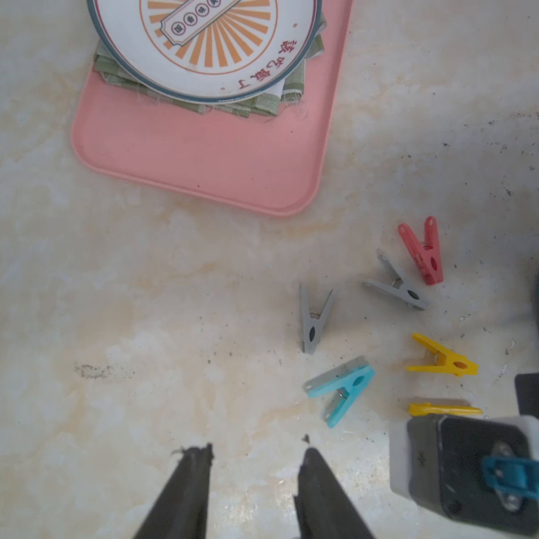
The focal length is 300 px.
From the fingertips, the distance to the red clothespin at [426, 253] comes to 235 mm.
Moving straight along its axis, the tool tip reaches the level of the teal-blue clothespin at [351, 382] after 118 mm.
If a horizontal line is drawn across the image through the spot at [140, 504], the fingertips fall above it.
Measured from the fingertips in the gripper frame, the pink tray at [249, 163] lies 7 mm to the right, 56 mm up and 225 mm forward.
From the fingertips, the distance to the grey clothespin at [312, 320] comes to 162 mm.
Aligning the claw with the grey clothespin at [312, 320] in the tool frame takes 57 mm to the right and 48 mm down.
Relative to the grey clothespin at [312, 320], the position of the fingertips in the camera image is lower.
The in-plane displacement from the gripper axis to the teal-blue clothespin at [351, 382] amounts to 86 mm to the right and 85 mm down.
